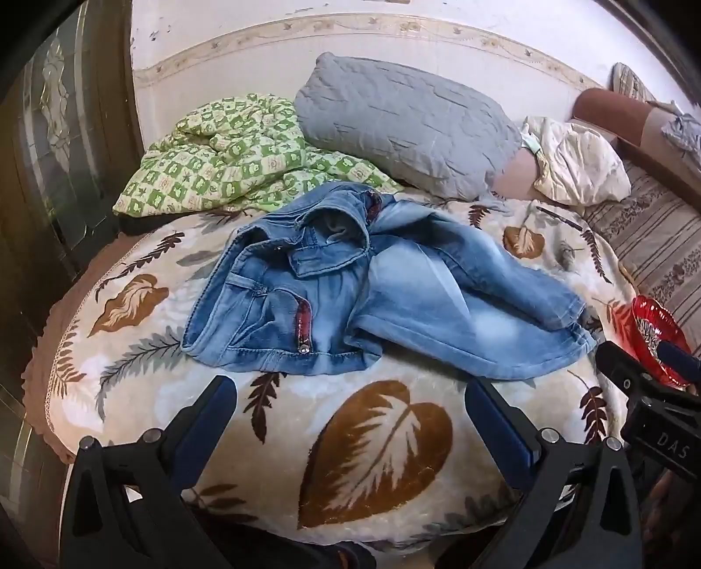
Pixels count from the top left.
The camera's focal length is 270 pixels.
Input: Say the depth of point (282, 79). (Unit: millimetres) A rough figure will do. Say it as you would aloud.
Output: seven hundred fifty-six millimetres
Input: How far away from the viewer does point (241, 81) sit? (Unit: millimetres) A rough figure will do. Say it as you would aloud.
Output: seven hundred thirty-eight millimetres
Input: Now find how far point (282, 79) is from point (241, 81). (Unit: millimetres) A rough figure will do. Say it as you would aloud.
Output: one hundred seventy millimetres
